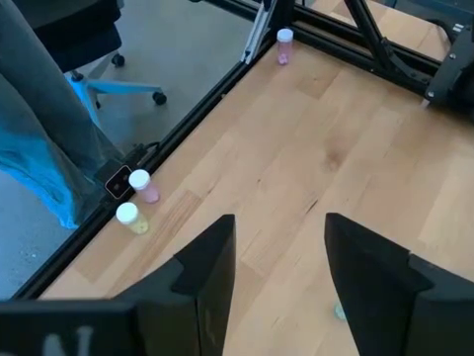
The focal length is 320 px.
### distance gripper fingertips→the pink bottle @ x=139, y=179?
Around 358 mm.

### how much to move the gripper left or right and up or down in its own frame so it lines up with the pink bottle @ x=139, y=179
164 mm left / 103 mm down.

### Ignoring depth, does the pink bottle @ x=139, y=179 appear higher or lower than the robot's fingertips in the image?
Higher.

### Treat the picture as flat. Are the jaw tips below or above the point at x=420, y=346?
Above.

